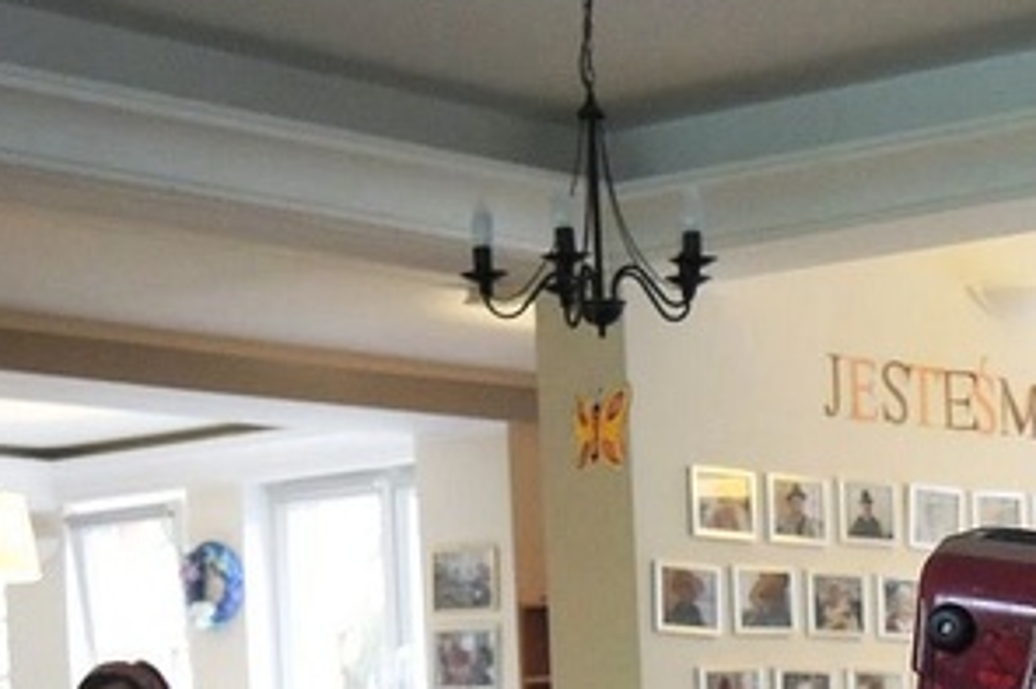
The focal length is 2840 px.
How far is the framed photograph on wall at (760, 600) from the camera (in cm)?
802.3
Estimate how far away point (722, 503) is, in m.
7.881
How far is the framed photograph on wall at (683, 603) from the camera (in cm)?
775.0
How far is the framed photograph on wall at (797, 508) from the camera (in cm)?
818.8
